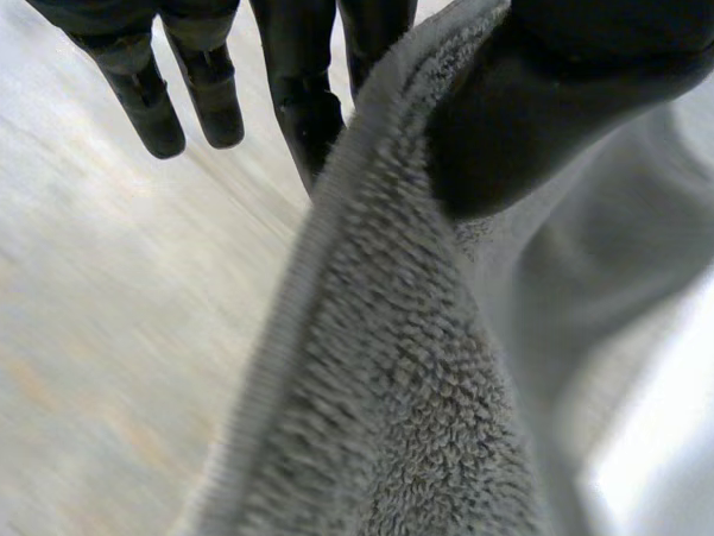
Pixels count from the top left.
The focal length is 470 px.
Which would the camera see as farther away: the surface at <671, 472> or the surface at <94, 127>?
surface at <94, 127>
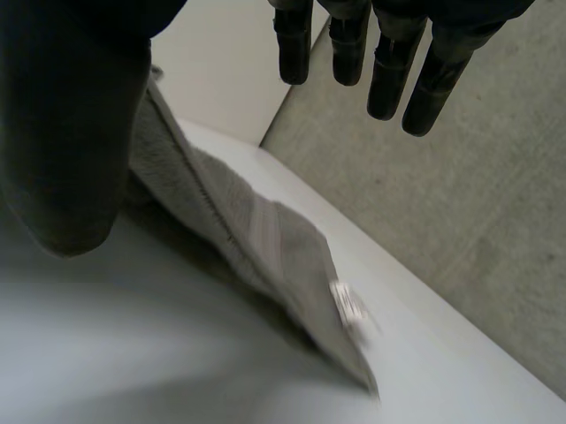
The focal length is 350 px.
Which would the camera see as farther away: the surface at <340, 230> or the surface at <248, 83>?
surface at <248, 83>
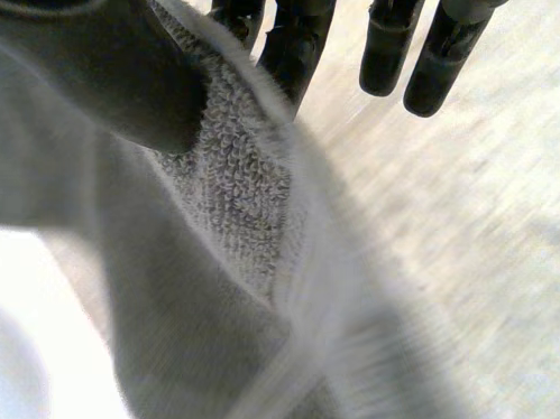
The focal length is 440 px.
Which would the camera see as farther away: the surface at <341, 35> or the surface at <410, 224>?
surface at <341, 35>
